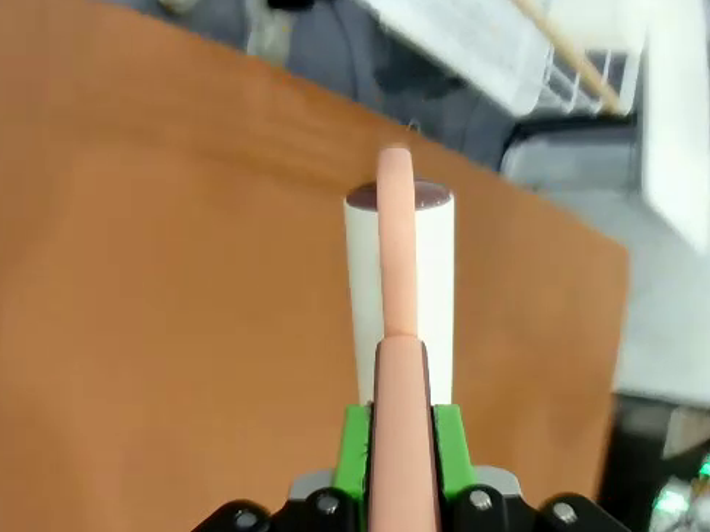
Depth check: which is nearer the camera, the spot at 536,490 or the spot at 229,195?
It looks like the spot at 229,195 is nearer.
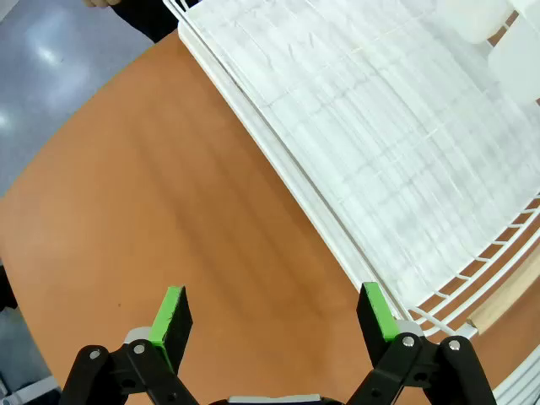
Depth check: which is nearer the camera, the rack at pixel 380,126 or the spot at 10,241?
It looks like the rack at pixel 380,126 is nearer.
